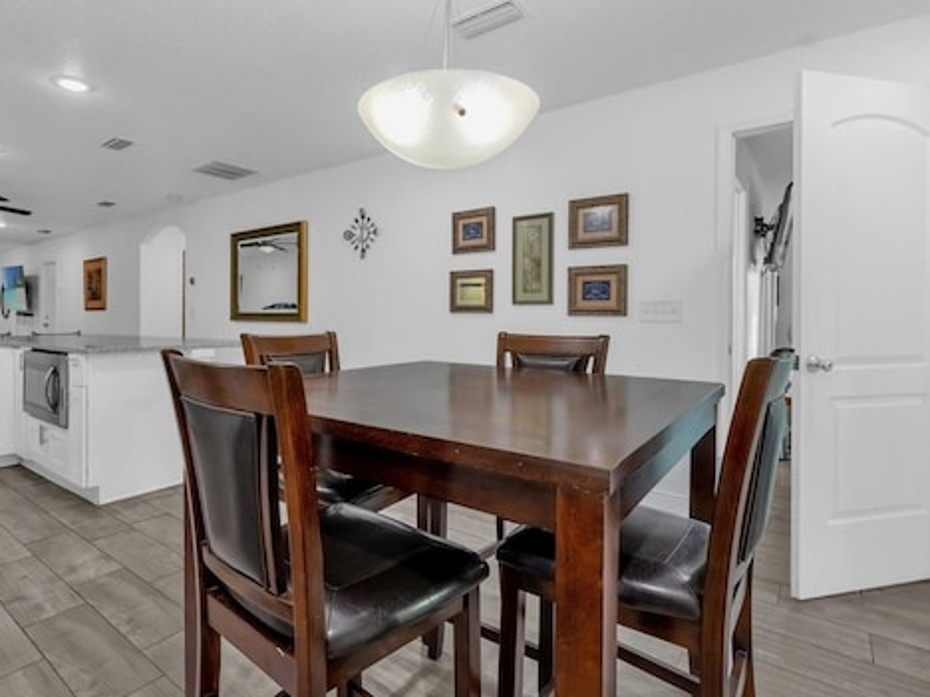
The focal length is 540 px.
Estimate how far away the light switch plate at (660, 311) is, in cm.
304.9
